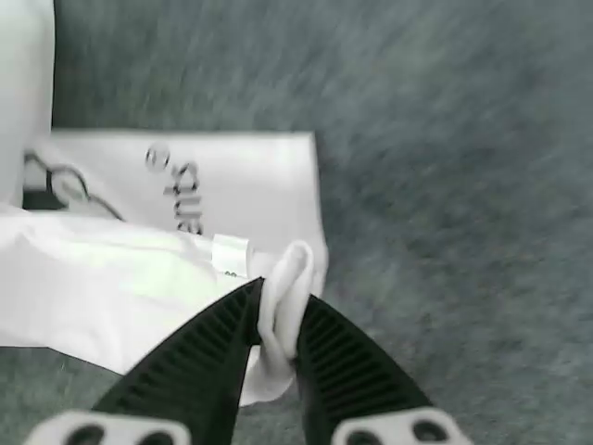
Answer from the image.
[request] If you measured straight from pixel 63,384 to pixel 588,379 with a ruler, what would you get in mm? Leave out the unit.
[reply] 332
[request] From pixel 501,321, how far is pixel 361,24 in mm? Leave out the unit.
[reply] 202
[request] In this picture, how far from the camera is pixel 501,321 in mm? Leave out the unit.
[reply] 268
